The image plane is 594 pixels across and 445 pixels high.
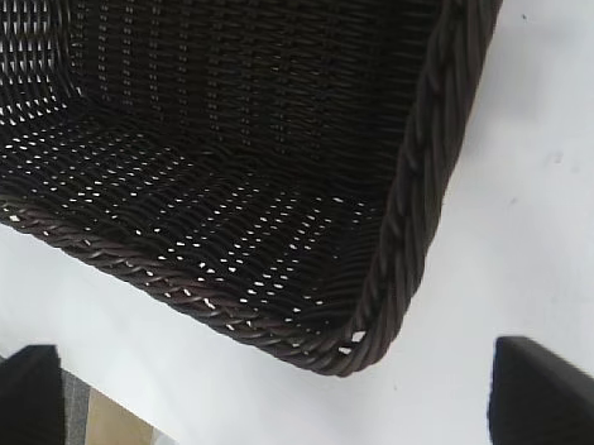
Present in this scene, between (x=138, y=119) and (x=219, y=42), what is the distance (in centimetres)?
6.9

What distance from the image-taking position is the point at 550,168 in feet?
0.941

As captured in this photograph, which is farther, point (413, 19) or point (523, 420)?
point (413, 19)

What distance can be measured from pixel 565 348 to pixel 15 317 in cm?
35.4

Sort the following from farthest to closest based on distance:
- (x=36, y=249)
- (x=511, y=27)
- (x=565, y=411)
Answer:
(x=36, y=249), (x=511, y=27), (x=565, y=411)

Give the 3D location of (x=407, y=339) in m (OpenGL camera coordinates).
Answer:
(0.054, -0.058, -0.323)

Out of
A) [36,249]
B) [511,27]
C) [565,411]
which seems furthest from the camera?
[36,249]

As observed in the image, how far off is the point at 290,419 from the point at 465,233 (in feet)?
0.467

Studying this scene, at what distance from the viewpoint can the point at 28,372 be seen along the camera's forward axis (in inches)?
4.13

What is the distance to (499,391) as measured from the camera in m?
0.117

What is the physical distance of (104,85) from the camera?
385 mm

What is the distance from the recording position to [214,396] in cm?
38.0

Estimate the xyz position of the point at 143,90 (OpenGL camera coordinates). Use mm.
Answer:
(-89, 77, -373)

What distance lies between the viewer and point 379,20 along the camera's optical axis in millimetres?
306

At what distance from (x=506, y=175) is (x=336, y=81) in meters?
0.091

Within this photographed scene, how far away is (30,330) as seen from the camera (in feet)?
1.463

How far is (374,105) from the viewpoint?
0.311 metres

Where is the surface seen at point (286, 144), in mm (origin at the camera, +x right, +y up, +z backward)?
(-6, 40, -334)

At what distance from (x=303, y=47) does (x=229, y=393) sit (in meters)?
0.198

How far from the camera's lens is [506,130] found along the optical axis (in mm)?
293

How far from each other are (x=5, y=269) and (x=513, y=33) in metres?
0.359

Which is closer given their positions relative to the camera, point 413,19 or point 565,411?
point 565,411
